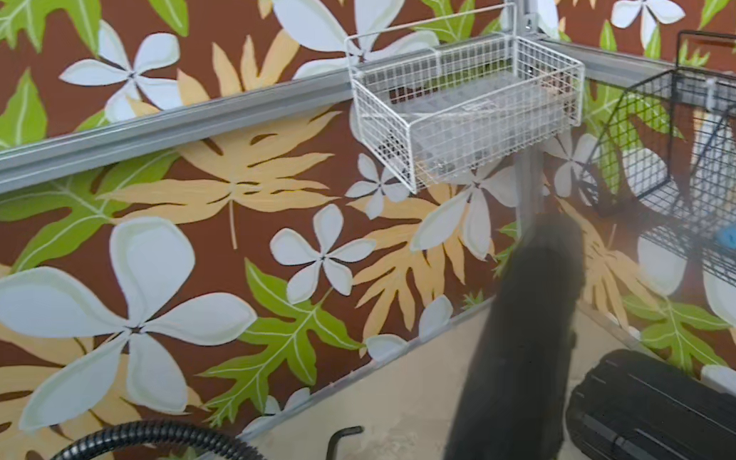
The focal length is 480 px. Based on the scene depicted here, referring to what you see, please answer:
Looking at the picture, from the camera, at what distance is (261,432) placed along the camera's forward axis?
2.551ft

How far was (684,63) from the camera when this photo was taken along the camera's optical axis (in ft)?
1.52

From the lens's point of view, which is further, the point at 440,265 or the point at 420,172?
the point at 440,265

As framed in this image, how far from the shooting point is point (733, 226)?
1.248 ft

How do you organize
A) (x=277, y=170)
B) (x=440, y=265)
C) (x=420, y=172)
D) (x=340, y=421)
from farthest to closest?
(x=440, y=265), (x=340, y=421), (x=277, y=170), (x=420, y=172)

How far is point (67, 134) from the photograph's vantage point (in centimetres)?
56.6

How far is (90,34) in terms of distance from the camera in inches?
21.32

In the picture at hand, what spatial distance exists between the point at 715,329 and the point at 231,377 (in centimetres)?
67.2

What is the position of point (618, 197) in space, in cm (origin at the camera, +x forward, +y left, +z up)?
(62.9, -35.9, 4.3)

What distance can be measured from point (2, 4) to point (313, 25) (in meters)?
0.27

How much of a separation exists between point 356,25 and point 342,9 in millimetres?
24

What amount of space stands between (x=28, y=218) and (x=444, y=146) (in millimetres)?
428

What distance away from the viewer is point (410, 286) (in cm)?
81.6

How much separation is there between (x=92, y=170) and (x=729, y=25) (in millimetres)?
671

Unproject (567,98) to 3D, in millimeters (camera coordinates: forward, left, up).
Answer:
(578, -257, 160)

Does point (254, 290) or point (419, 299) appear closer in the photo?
point (254, 290)

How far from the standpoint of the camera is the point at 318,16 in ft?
1.99

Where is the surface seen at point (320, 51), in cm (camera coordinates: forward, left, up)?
(62.1, 5.1, 20.4)

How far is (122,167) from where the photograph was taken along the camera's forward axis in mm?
596

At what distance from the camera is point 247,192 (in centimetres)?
65.6

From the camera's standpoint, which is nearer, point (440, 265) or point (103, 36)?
point (103, 36)

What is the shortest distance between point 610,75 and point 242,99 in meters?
0.44

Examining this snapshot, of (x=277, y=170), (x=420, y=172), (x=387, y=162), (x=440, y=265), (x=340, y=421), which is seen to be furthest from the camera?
(x=440, y=265)
